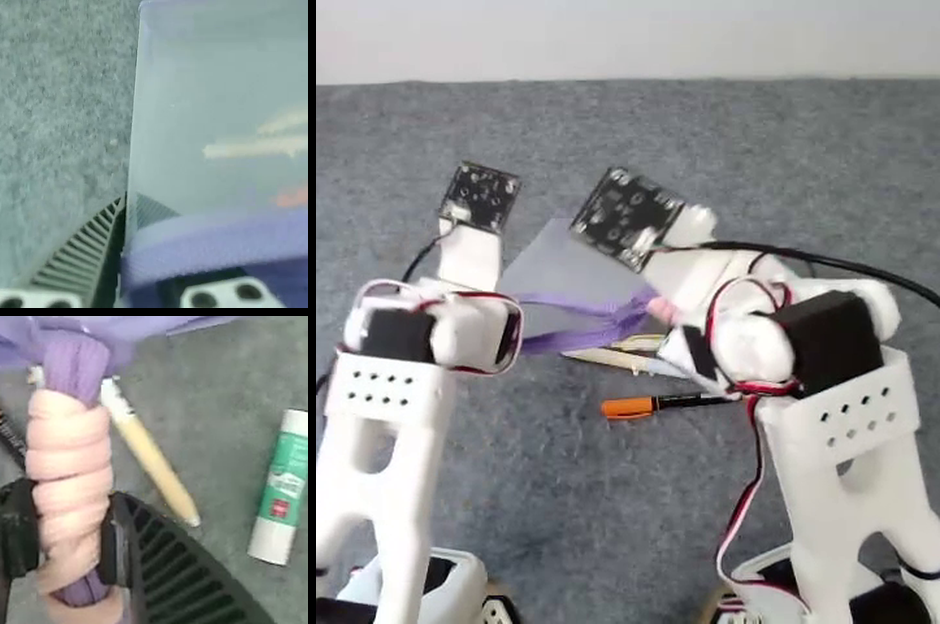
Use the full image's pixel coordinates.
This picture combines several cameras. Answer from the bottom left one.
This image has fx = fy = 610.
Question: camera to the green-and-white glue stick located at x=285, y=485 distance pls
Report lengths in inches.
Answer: The camera is 12.7 inches from the green-and-white glue stick located at x=285, y=485.

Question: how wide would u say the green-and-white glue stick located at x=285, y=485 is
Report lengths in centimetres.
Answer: About 1.9 centimetres across.

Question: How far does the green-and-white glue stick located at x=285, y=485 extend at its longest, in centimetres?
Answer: I'd put the green-and-white glue stick located at x=285, y=485 at 8.3 centimetres.

